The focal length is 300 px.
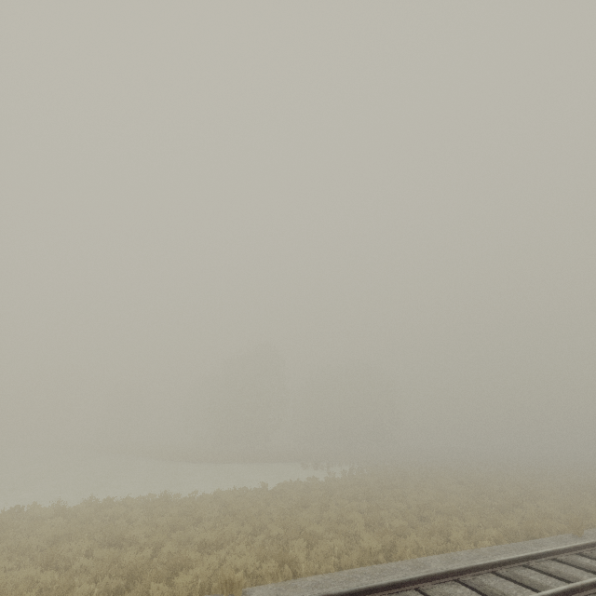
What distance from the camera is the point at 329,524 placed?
11570 millimetres

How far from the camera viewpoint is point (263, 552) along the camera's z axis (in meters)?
8.78

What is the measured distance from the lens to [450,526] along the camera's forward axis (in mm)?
12023

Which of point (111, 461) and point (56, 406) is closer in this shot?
point (111, 461)

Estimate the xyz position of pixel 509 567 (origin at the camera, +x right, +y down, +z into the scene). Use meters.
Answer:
(5.43, 6.91, 7.64)

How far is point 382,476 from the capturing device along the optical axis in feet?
80.2

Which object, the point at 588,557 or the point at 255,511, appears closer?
the point at 588,557

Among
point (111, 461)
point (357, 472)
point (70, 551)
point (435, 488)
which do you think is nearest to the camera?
point (70, 551)

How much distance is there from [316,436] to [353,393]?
10936mm

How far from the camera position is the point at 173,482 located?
25.3m

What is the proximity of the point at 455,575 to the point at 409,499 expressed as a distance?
32.7 feet

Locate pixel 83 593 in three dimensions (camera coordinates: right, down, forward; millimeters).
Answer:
(-4918, 6775, 6828)

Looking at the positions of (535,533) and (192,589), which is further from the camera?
(535,533)

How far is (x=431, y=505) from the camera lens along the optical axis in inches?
598

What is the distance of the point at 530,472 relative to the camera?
28609mm

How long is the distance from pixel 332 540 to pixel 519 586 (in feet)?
19.0

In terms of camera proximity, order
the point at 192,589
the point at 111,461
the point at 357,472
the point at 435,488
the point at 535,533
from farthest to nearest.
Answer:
1. the point at 111,461
2. the point at 357,472
3. the point at 435,488
4. the point at 535,533
5. the point at 192,589
